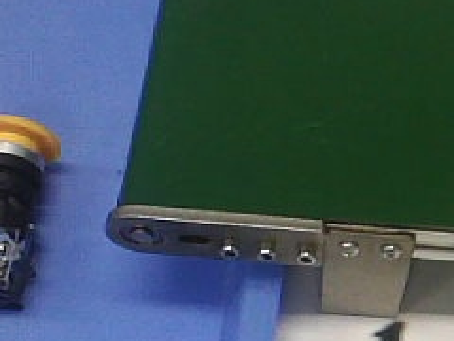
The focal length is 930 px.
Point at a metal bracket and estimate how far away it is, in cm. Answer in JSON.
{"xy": [366, 262], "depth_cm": 35.2}
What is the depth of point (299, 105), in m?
0.365
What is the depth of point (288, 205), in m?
0.340
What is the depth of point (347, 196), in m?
0.343
